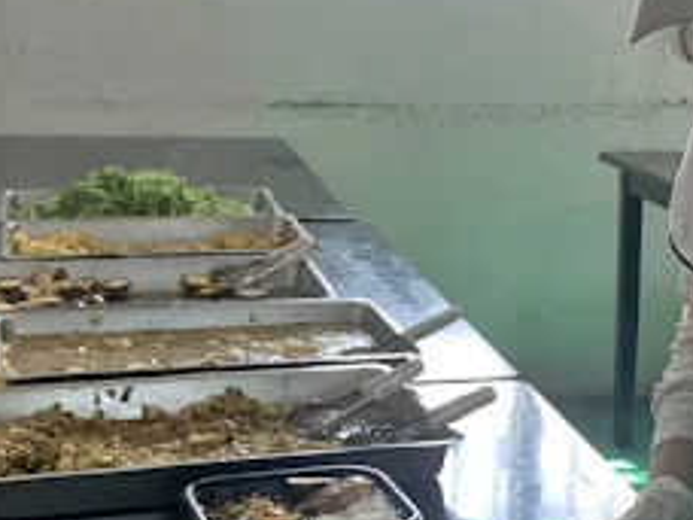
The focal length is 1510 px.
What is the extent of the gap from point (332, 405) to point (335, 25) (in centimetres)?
218

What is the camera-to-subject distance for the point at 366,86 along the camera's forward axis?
3.91 m

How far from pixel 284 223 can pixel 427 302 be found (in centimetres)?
46

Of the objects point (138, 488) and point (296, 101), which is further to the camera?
point (296, 101)

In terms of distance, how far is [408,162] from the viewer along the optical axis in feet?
13.1

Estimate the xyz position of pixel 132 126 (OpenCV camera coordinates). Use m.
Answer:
(-0.52, -0.33, 3.84)

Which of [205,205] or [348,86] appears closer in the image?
[205,205]

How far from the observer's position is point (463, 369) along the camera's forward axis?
200 centimetres

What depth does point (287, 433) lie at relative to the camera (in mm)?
1737

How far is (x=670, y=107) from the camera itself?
4.06 m

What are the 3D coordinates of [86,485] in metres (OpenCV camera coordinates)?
(-0.26, 0.23, 1.55)

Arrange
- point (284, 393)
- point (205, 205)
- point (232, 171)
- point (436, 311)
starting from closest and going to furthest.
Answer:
point (284, 393) < point (436, 311) < point (205, 205) < point (232, 171)

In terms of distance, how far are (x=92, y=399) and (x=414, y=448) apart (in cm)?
42

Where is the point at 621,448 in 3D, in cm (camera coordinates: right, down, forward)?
(71, 49, 384)

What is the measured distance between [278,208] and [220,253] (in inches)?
17.9

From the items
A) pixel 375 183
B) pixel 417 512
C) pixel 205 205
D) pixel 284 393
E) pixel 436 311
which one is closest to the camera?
pixel 417 512

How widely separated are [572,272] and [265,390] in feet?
7.92

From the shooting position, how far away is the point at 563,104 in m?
4.01

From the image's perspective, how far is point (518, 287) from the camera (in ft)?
13.5

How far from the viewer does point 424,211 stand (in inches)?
159

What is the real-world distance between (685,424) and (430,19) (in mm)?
2523

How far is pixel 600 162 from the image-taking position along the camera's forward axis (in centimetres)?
404

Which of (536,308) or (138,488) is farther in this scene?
(536,308)
